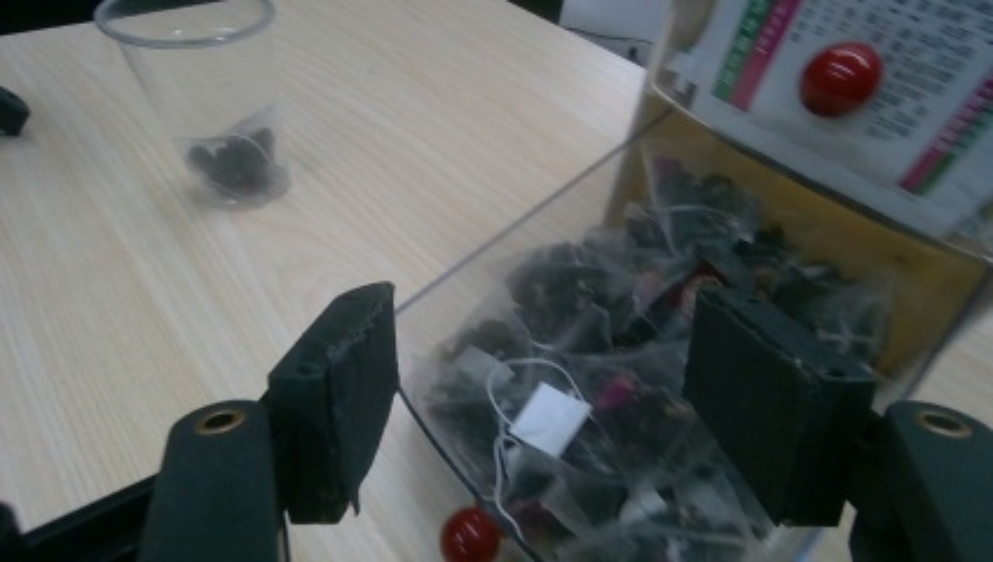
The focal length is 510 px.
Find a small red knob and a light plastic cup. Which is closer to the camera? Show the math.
Small red knob: pixel (841, 73), depth ≈ 12.1 cm
Light plastic cup: pixel (195, 43), depth ≈ 20.2 cm
Comparison: 12.1 < 20.2
Closer: small red knob
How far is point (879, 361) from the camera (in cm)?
18.0
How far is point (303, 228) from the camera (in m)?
0.269
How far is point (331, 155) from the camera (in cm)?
31.4
